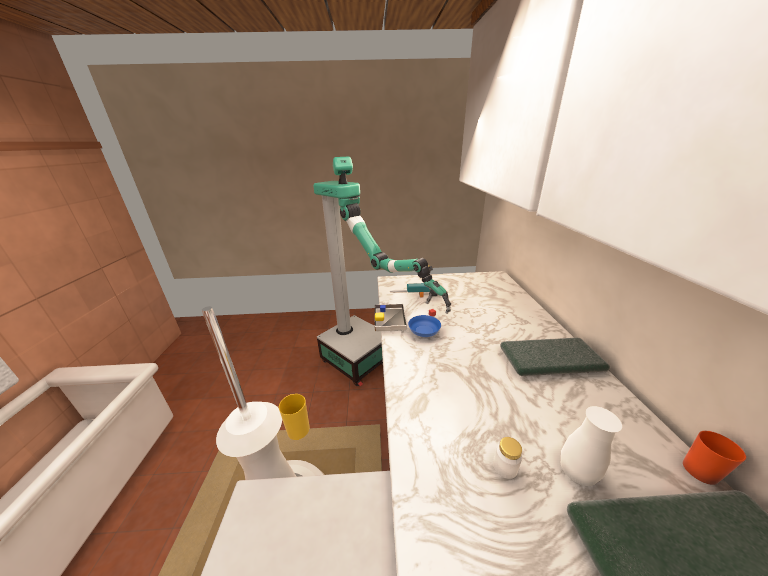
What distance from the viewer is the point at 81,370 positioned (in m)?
1.87

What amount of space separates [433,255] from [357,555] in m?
4.03

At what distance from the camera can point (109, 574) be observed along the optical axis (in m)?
1.38

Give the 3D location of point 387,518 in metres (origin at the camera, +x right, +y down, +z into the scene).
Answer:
(0.010, 0.678, 0.833)

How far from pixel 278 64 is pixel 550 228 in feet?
11.66

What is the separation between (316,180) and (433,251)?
201.7cm

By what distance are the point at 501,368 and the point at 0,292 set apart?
281.6 cm

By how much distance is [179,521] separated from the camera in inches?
61.85

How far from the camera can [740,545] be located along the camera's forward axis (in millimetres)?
689

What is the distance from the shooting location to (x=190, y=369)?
264.0cm

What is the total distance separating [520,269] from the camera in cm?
205.8

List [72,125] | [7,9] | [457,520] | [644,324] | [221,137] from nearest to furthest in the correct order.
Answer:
[457,520], [644,324], [7,9], [72,125], [221,137]

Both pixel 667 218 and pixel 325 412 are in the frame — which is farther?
pixel 325 412

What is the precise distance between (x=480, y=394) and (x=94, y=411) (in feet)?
8.54

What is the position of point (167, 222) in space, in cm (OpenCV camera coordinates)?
(-310.8, -94.0, 406.0)

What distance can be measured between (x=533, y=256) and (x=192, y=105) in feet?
13.73

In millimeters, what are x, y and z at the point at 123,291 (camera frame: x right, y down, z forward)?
(-2257, 30, 2451)

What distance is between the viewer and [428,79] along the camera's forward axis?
343.7cm

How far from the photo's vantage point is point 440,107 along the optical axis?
3.58 m

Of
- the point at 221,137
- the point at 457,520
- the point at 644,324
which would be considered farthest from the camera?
the point at 221,137

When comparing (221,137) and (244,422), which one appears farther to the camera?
(221,137)

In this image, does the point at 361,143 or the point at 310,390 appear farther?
the point at 361,143

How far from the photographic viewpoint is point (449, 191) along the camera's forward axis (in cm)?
405.4
